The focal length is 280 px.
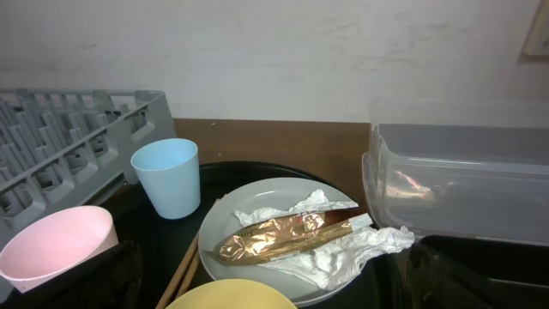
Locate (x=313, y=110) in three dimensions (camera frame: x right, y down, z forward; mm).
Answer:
(91, -95, 610)

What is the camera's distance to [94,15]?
0.583m

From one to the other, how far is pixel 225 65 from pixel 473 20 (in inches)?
18.35

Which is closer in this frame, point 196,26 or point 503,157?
point 503,157

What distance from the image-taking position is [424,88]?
54.9cm

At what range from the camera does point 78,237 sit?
9.90 inches

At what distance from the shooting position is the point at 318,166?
460mm

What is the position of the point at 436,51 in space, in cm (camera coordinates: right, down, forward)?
(30.4, -19.1, 51.2)

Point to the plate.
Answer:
(221, 233)

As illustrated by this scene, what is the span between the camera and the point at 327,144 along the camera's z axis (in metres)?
0.526

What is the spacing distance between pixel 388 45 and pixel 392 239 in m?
0.403

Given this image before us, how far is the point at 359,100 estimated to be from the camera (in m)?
0.582

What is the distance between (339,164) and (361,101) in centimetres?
19.0

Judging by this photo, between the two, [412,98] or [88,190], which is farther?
[412,98]

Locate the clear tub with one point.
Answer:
[463,176]

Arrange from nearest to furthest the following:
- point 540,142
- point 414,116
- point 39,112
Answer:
point 540,142
point 414,116
point 39,112

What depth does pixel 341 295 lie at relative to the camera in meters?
0.253

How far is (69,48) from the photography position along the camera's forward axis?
0.627 metres

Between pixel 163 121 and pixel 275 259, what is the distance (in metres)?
0.346
